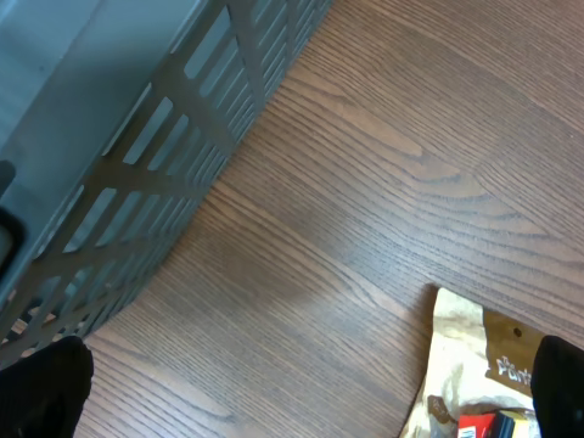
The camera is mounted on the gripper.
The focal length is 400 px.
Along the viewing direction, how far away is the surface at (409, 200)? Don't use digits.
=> thirty-four centimetres
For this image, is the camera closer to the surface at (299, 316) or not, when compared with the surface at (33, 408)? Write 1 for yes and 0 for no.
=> 0
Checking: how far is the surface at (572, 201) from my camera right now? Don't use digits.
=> thirty-four centimetres
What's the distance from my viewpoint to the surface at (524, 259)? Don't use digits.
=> thirty-four centimetres
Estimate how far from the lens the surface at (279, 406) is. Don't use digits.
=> thirty-four centimetres
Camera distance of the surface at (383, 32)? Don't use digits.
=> thirty-four centimetres
